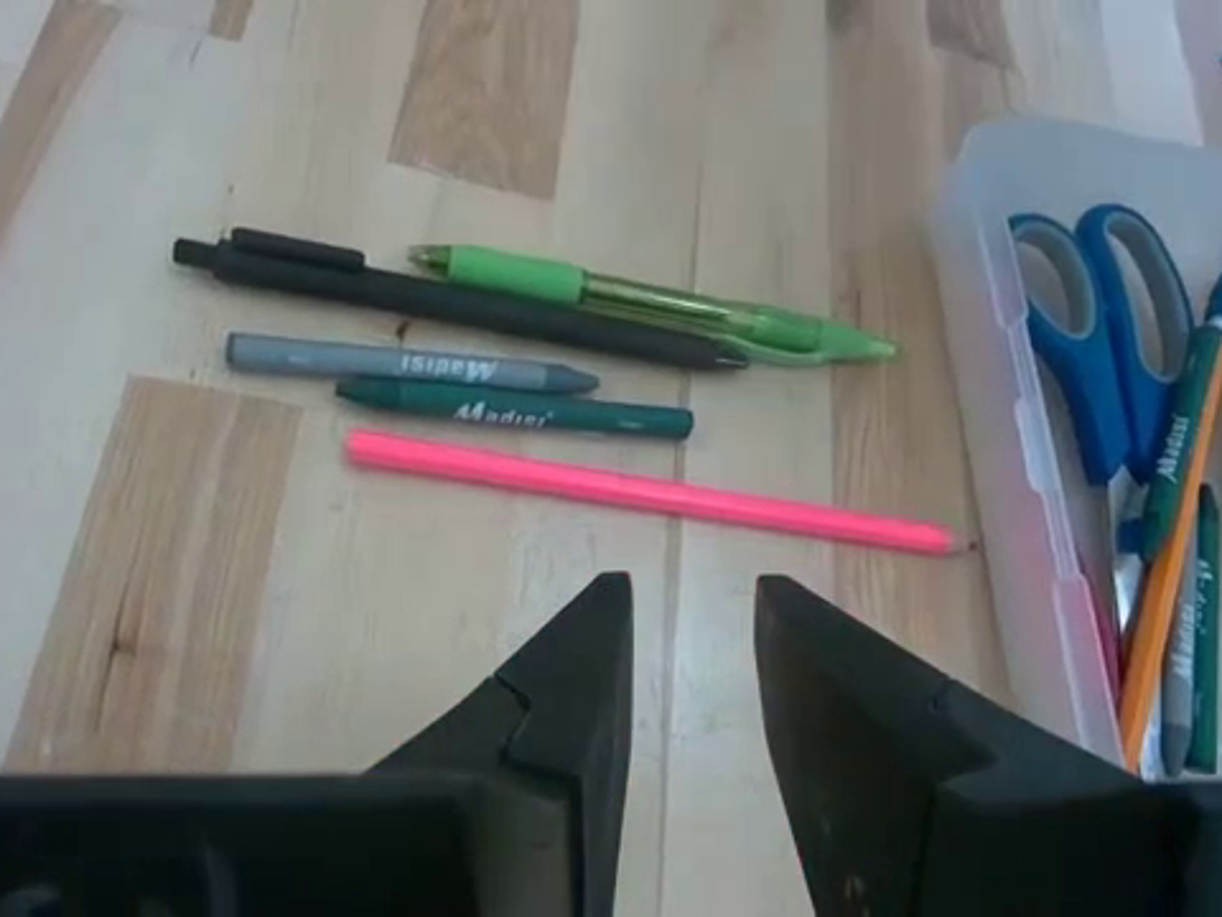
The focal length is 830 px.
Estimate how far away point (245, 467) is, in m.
0.187
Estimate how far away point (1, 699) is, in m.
0.160
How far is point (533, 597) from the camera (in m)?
0.197
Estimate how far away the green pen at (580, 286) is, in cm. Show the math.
Real size ≈ 13.1 cm
Opposite edges: (422, 247), (867, 358)
Apparent size = √((867 − 422)² + (358 − 247)²) = 459 px
Depth = focal length × real size ÷ apparent size = 830 × 13.1 ÷ 459 = 23.7 cm
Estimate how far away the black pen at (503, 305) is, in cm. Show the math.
Real size ≈ 14.2 cm
Opposite edges: (177, 244), (732, 348)
Apparent size = √((732 − 177)² + (348 − 244)²) = 565 px
Depth = focal length × real size ÷ apparent size = 830 × 14.2 ÷ 565 = 20.9 cm
